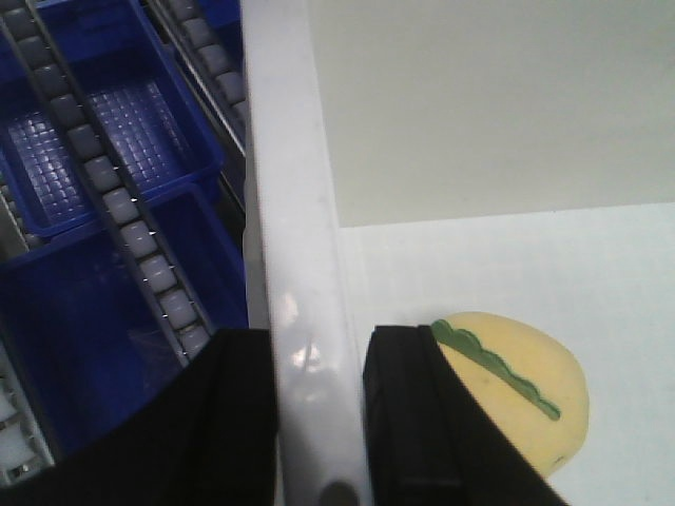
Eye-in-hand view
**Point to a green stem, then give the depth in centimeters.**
(496, 370), 26 centimetres

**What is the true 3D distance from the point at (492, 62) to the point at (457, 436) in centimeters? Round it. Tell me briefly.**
The real-world distance between the point at (492, 62) and the point at (457, 436) is approximately 19 centimetres.

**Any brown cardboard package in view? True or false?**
false

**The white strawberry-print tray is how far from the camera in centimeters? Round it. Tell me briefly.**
I can't find the white strawberry-print tray in this picture.

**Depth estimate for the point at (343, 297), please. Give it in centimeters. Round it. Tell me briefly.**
In camera coordinates, the point at (343, 297) has a depth of 10 centimetres.

